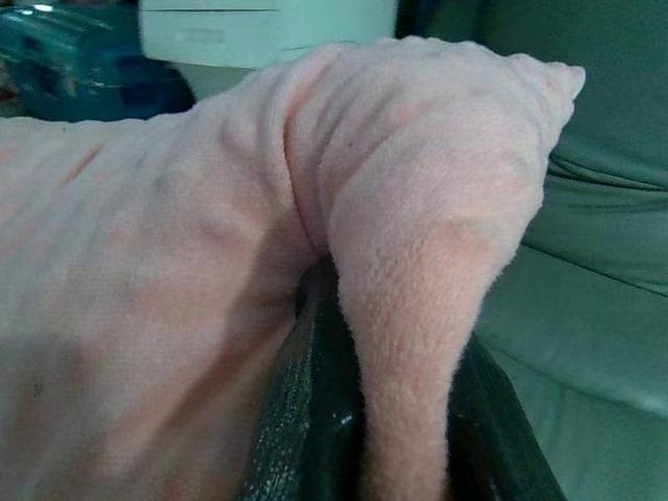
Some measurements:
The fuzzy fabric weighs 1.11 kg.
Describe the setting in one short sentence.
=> It looks like an indoor space with green, leather-like upholstery on the right.
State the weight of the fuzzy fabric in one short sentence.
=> The fuzzy fabric weighs 1.11 kg.
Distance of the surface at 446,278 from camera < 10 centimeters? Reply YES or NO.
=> YES
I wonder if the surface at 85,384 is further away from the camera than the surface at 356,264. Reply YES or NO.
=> YES
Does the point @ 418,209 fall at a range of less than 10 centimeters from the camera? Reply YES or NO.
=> YES
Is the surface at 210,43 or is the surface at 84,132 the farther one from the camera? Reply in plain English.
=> Comparing how far the surface at 210,43 and the surface at 84,132 are from the camera, the farther is the surface at 210,43.
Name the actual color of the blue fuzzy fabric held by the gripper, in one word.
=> Pink
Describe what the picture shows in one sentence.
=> A dark gripper is pinching a soft, fuzzy pink cloth, with a smooth green surface to the right and white and blue objects in the background.
